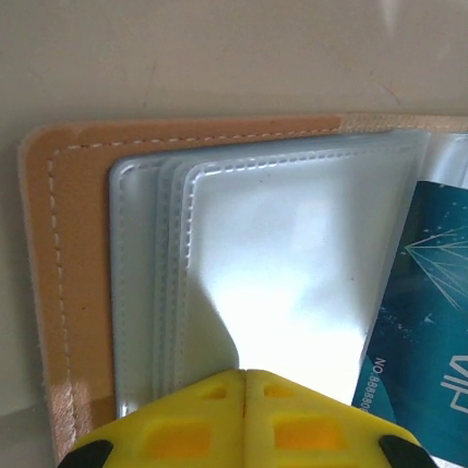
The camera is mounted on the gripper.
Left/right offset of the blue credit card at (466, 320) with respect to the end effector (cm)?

right by 5.6

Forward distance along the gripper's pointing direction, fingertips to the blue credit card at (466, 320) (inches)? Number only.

0.8

